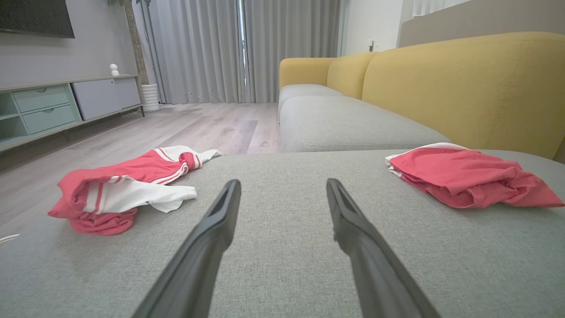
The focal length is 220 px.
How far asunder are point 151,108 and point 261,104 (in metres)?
1.581

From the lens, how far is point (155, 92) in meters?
2.909

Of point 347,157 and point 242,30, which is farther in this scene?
point 242,30

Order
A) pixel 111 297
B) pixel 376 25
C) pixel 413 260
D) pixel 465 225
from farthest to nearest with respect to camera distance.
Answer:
pixel 376 25 > pixel 465 225 > pixel 413 260 > pixel 111 297

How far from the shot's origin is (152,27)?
3.189 m

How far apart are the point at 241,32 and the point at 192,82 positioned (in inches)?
43.84

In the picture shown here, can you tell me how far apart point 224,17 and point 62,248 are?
12.572 ft

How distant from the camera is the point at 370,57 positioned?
1.582 metres

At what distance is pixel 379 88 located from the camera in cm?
136.6

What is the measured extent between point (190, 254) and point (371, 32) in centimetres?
268.7

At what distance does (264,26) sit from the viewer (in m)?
3.256

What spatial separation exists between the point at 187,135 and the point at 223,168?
174.1cm

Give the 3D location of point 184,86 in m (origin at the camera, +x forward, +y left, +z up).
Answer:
(3.546, 1.635, 1.362)

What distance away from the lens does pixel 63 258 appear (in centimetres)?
22.7

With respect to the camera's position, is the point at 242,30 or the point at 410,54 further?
the point at 242,30

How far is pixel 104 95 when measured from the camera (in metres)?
2.013

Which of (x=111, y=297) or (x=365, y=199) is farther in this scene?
(x=365, y=199)

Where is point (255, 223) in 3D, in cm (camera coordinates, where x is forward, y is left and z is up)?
(26.7, 3.3, -6.8)

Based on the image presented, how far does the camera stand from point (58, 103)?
5.183 feet

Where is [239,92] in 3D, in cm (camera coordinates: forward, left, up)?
(362.9, 72.3, 127.2)

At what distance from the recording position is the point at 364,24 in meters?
2.308

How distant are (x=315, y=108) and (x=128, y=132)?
1.921m

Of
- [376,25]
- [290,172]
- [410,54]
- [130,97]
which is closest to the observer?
[290,172]
